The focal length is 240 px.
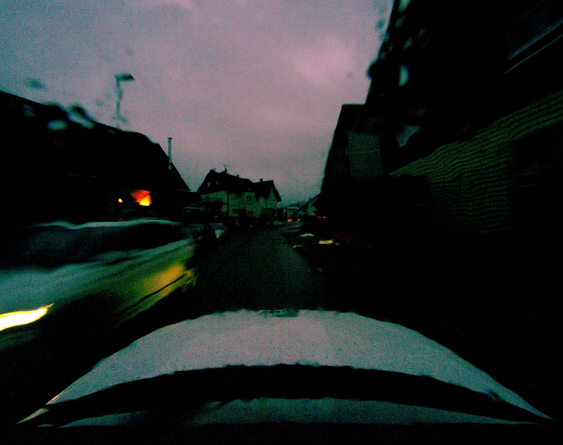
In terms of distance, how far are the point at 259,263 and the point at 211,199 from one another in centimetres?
4044

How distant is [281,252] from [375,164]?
44.6ft

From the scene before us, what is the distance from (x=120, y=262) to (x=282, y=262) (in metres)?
6.15

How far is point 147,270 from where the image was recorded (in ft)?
11.4

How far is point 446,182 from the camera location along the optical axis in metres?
7.76

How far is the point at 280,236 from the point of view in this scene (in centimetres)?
2370

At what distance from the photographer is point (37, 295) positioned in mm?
2288

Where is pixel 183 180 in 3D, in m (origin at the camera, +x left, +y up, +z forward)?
(8.23, 3.46, 19.76)

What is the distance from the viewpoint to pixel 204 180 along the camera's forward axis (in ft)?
161

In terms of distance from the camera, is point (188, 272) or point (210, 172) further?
point (210, 172)

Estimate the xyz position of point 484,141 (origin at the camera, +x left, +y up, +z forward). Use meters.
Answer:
(-5.29, 2.09, 6.34)

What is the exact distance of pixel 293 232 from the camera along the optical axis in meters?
26.6

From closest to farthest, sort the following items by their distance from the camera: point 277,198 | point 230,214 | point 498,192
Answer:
point 498,192, point 230,214, point 277,198

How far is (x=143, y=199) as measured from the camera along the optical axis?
20.4 meters

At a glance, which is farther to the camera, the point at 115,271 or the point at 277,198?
the point at 277,198

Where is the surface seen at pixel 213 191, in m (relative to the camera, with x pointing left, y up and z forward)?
(13.81, 6.22, 48.18)

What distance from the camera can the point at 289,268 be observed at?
7611 millimetres

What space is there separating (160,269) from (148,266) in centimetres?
28

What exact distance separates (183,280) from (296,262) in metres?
4.81

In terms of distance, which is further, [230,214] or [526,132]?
[230,214]

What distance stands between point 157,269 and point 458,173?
8.33m

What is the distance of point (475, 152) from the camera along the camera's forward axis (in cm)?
666

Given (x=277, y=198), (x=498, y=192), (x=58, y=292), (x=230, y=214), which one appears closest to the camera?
(x=58, y=292)
